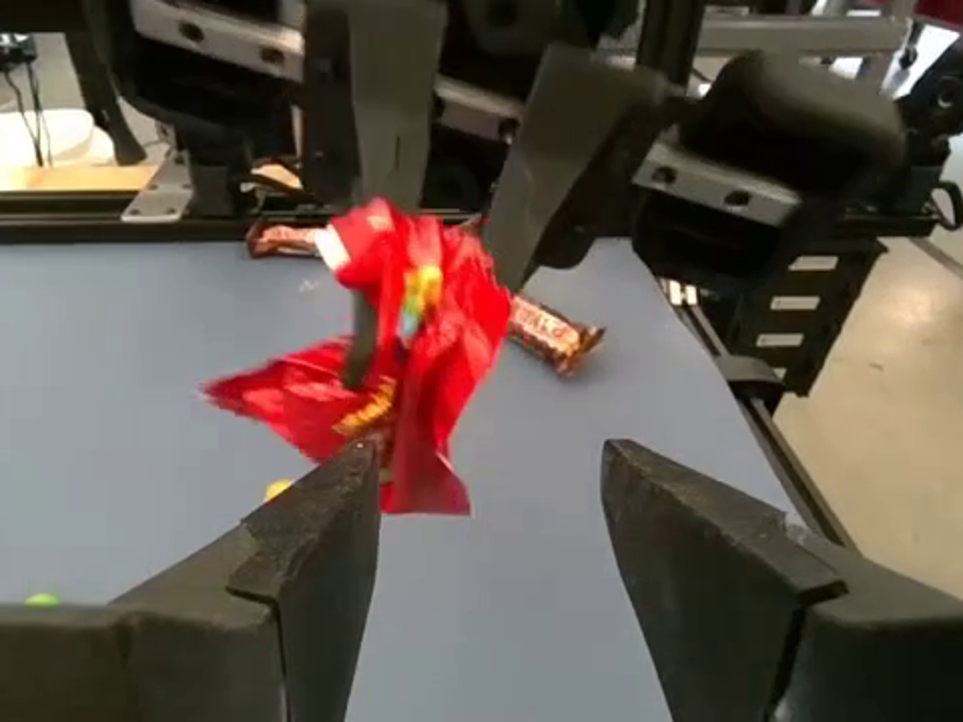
how far till the fingertips are even with the red candy wrapper
I need it in meters.
Answer:
0.012 m.
Along the approach direction, how far must the gripper still advance to reach the brown candy at x=558, y=339? I need it in meters.
Answer:
0.303 m.
how much do i slide the jaws over and up or down so they're lined up on the red candy wrapper
I need it in meters.
Answer:
Left 0.011 m / up 0.016 m.
